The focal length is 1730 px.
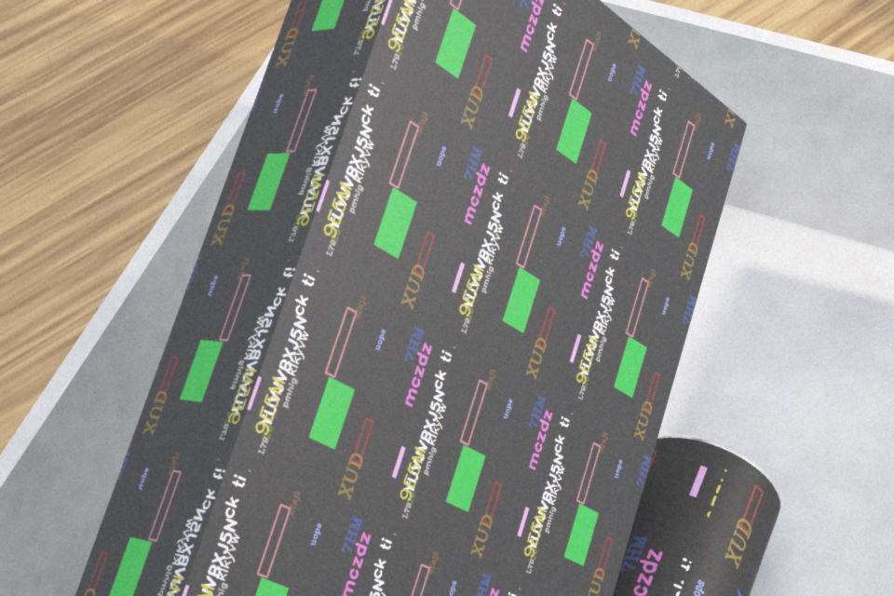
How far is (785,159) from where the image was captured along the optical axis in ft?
2.74

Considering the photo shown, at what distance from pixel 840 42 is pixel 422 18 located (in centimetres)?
44.5

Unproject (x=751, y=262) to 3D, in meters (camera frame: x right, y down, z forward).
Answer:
(0.150, -0.018, 0.854)

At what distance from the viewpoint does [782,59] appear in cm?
78.5

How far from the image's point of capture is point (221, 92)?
0.95m

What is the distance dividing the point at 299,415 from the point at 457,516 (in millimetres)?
80

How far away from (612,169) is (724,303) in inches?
8.78

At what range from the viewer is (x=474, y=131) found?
1.917ft

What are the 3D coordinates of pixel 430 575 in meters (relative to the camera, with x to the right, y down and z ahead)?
(-0.005, 0.093, 0.578)

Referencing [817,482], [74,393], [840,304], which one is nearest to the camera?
[74,393]

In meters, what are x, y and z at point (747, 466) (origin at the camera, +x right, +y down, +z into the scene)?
(0.124, 0.069, 0.713)

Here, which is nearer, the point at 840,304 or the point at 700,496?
the point at 700,496

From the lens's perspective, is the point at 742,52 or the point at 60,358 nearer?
the point at 742,52

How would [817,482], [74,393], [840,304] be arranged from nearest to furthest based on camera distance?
1. [74,393]
2. [817,482]
3. [840,304]

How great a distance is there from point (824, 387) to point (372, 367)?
32.2 centimetres

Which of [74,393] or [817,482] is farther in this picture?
[817,482]

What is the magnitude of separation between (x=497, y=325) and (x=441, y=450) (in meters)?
0.05

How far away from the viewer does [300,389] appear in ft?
1.76

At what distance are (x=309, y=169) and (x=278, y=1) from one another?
1.522 ft

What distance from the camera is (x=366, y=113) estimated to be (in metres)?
0.55

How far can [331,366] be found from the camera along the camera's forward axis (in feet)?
1.78

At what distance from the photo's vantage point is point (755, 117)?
821 millimetres

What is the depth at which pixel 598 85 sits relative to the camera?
0.63 metres
